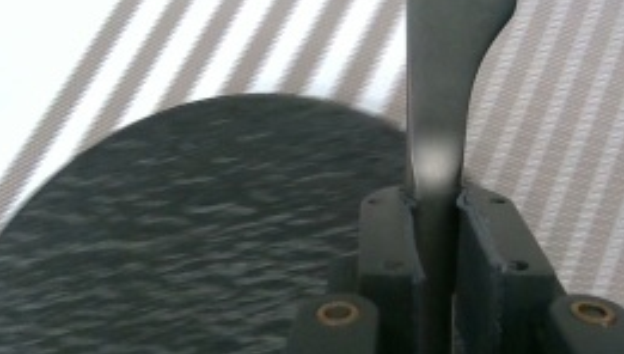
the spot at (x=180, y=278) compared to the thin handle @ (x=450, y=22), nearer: The thin handle @ (x=450, y=22)
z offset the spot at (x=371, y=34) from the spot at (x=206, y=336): 3.7 centimeters
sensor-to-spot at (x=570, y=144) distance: 19.2 centimeters
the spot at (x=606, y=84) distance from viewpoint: 19.6 centimeters
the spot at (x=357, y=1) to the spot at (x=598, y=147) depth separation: 4.1 centimeters
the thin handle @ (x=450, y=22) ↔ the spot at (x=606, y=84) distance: 13.7 centimeters
